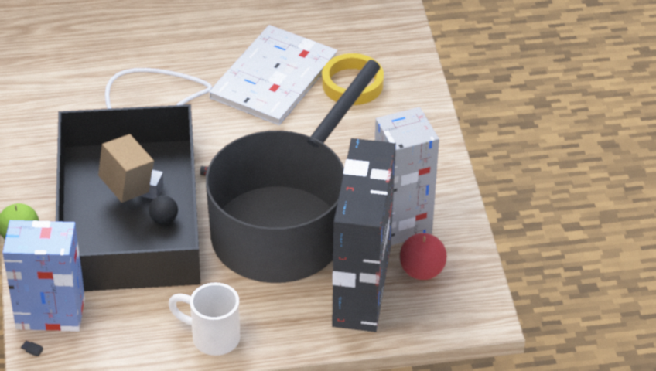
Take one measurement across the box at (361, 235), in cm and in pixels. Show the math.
True span ≈ 26.5 cm
Endpoints: (357, 329), (367, 140)
Apparent span = √((367 - 357)² + (329 - 140)²) = 189 px
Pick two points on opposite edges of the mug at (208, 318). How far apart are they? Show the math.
True span ≈ 9.7 cm
Endpoints: (198, 287), (221, 354)
Apparent span = √((221 - 198)² + (354 - 287)²) = 71 px
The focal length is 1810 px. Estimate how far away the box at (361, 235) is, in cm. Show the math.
Distance = focal length × true span / apparent span = 1810 × 26.5 / 189 = 253.8 cm
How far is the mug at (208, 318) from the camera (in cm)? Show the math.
Distance = focal length × true span / apparent span = 1810 × 9.7 / 71 = 247.3 cm
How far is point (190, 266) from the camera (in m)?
2.548
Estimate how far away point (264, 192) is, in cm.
270.5
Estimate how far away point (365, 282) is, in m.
2.448
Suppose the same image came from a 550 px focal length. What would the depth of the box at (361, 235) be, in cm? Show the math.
Distance = focal length × true span / apparent span = 550 × 26.5 / 189 = 77.1 cm
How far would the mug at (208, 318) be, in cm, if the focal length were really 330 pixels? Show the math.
Distance = focal length × true span / apparent span = 330 × 9.7 / 71 = 45.1 cm
